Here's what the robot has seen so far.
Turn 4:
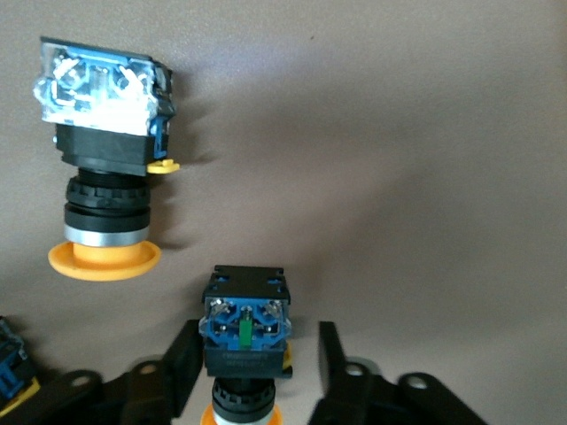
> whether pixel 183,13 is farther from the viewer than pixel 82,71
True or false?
True
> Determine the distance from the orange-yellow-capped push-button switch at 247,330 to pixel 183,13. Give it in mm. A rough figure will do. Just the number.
121
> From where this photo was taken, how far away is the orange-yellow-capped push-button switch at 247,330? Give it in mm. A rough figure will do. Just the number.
132
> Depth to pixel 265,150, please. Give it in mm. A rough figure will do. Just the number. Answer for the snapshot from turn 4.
142
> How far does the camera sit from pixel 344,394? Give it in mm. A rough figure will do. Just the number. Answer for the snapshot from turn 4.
102
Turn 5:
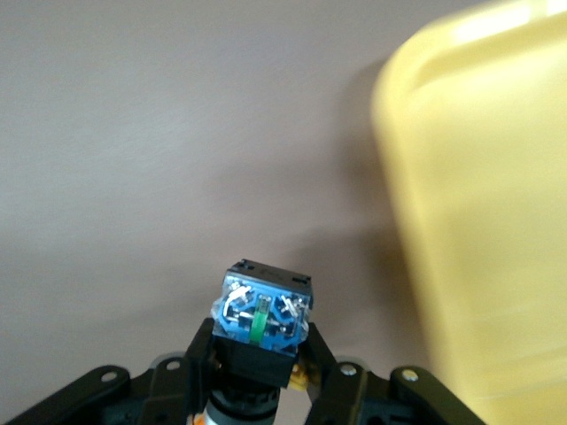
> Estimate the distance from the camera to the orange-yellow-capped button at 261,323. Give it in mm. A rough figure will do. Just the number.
118
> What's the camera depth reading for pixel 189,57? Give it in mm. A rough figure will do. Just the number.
197
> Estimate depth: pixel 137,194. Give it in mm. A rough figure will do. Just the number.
212
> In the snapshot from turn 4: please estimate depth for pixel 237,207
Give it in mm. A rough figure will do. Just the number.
149
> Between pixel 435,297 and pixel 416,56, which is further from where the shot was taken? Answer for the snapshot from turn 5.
pixel 435,297
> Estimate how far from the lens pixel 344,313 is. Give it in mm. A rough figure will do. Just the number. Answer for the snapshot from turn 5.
227
